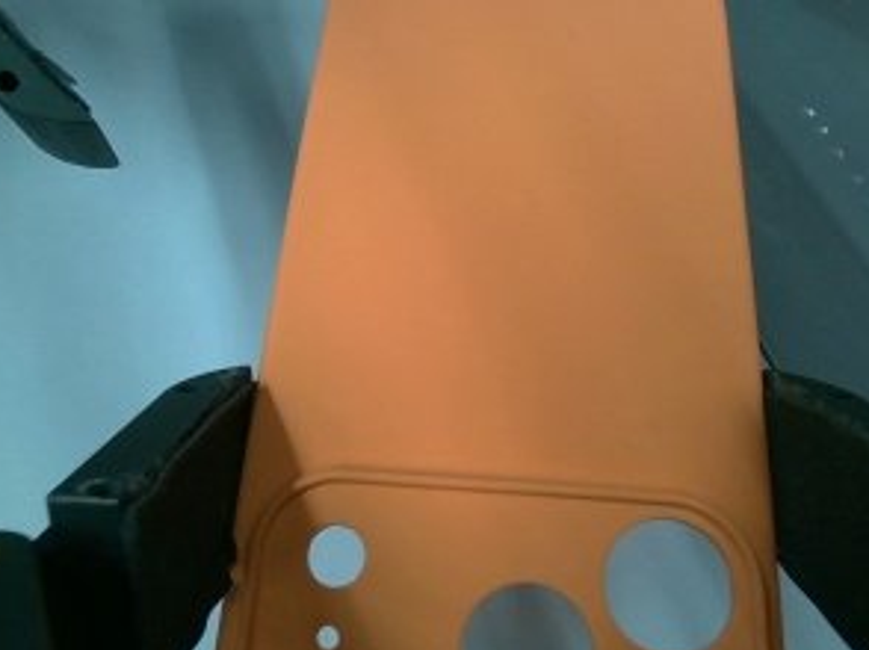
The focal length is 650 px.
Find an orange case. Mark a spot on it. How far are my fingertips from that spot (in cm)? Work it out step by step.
Where the fingertips would meet: at (487, 391), depth: about 11.2 cm
Orange case: at (509, 406), depth: about 8.2 cm
Forward = object depth - fingertip depth = 8.2 - 11.2 = -3.0 cm
Right of the fingertips: about 0.1 cm
Down from the fingertips: about 0.0 cm
Distance = sqrt(forward^2 + right^2 + down^2) = sqrt((-3.0)^2 + 0.1^2 + 0.0^2) = 3.0 cm
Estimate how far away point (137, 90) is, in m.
0.225
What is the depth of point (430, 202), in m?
0.093
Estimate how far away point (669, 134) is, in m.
0.096
